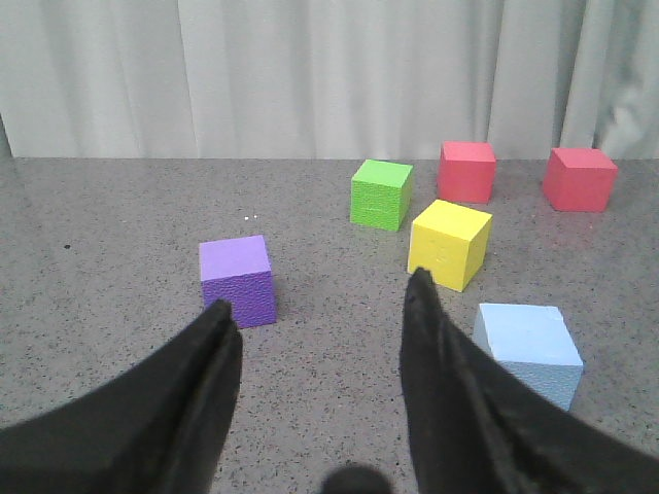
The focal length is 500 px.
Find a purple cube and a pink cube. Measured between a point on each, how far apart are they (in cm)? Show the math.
Purple cube: at (237, 272), depth ≈ 43.4 cm
Pink cube: at (467, 164), depth ≈ 62.9 cm
Gap in the image plane ≈ 27.6 cm
Depth gap = 62.9 - 43.4 = 19.5 cm
Total distance = √(gap in the image plane² + depth gap²) = √(27.6² + 19.5²) = 33.8 cm
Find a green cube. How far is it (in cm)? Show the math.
Position in the image: (383, 184)
Edge pixels: (376, 227), (385, 162)
Size in pixels = √((385 - 376)² + (227 - 162)²) = 66 px
Actual size ≈ 8.1 cm
Depth = focal length · actual size / size in pixels = 500 · 8.1 / 66 = 61.4 cm
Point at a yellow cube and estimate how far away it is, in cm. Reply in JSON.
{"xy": [449, 237], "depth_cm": 48.1}
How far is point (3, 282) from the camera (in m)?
0.524
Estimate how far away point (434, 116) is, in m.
0.748
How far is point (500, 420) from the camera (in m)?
0.073
